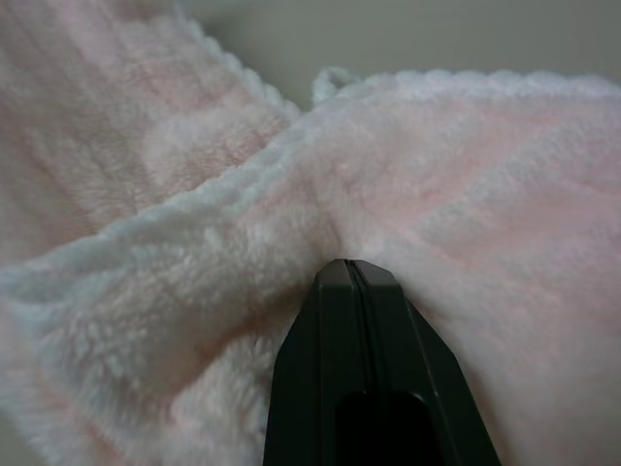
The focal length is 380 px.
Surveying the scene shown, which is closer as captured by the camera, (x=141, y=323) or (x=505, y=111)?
(x=141, y=323)

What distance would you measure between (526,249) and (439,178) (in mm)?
26

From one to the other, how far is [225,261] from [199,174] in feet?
0.12

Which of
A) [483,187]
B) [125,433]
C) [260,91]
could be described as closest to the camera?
[125,433]

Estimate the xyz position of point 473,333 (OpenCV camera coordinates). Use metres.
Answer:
(0.034, 0.021, 0.078)

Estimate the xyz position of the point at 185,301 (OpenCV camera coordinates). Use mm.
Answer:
(-22, 12, 69)

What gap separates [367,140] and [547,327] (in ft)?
0.20

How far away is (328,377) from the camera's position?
0.06m

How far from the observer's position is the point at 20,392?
0.07 m

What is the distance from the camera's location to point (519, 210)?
0.09 metres

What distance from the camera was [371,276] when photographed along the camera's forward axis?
0.08 meters

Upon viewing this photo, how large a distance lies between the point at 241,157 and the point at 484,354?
0.07m

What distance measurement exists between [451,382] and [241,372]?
36 millimetres

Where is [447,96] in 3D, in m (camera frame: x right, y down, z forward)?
(0.038, -0.037, 0.103)

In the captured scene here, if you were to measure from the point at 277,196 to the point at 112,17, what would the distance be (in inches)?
4.06

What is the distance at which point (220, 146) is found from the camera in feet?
0.35

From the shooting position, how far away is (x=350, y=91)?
0.363 ft

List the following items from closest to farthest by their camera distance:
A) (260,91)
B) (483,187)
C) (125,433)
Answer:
(125,433)
(483,187)
(260,91)

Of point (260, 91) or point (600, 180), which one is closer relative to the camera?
point (600, 180)

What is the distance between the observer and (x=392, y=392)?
6.0cm

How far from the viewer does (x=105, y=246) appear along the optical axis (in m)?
0.07

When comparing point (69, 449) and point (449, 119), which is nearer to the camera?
point (69, 449)

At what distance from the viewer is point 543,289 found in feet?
0.26
